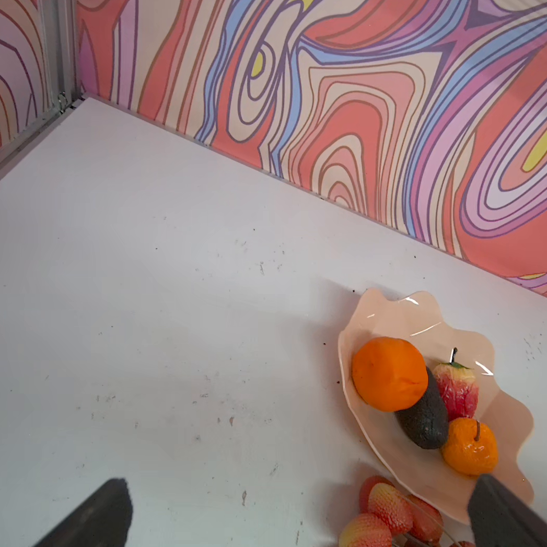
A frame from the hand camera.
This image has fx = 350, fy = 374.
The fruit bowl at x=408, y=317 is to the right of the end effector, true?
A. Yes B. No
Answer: A.
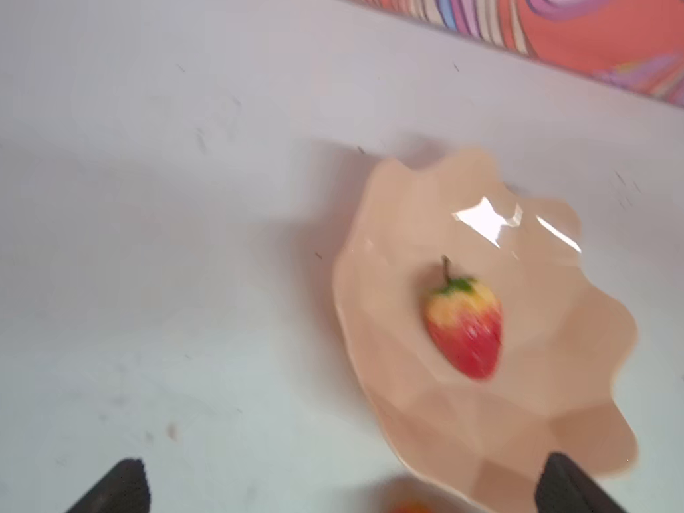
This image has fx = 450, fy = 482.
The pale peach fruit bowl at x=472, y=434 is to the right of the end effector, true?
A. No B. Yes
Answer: B.
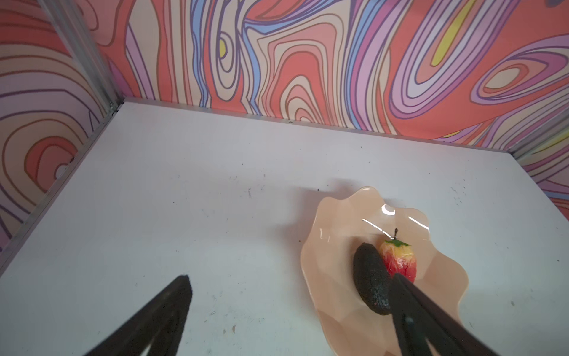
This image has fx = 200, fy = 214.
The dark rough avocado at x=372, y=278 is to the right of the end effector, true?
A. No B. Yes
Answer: B.
